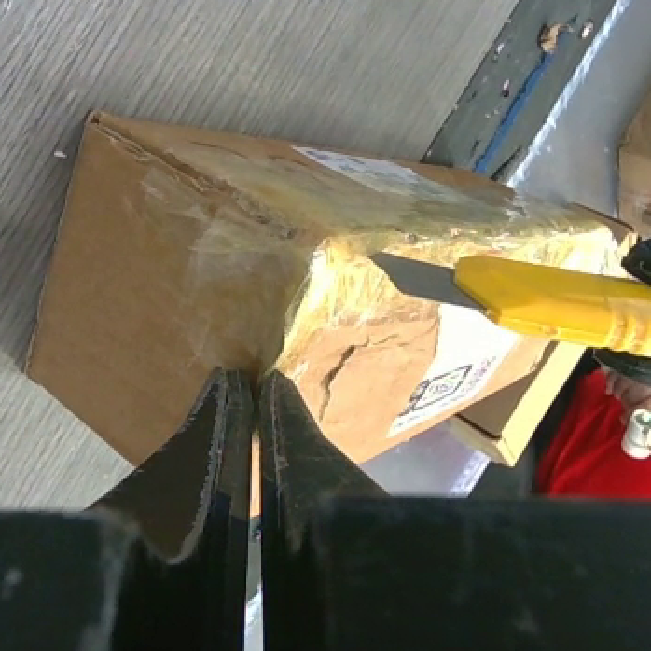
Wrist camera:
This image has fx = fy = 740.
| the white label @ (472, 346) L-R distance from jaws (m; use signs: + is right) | 0.07 |
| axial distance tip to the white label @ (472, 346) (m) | 0.05 |
